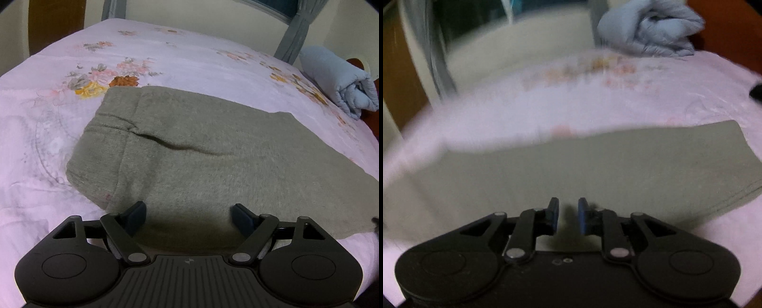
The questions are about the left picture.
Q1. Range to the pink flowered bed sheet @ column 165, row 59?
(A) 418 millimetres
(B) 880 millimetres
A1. A

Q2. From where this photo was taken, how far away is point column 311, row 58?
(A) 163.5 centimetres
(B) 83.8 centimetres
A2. B

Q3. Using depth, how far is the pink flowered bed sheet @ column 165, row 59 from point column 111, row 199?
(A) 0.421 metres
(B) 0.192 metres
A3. A

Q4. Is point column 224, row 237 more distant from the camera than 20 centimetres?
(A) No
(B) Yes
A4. A

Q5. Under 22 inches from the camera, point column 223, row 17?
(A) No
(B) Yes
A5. A

